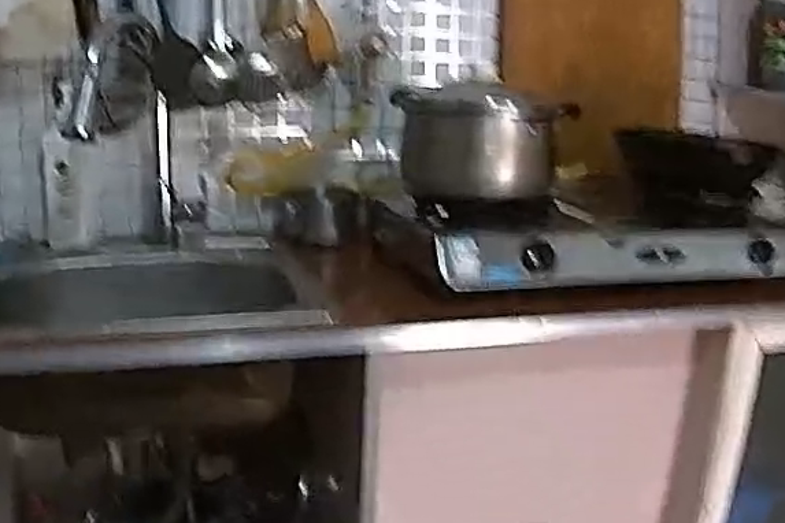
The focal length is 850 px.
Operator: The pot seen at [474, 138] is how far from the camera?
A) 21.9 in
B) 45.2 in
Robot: B)
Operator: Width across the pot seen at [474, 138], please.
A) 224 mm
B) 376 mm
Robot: A)
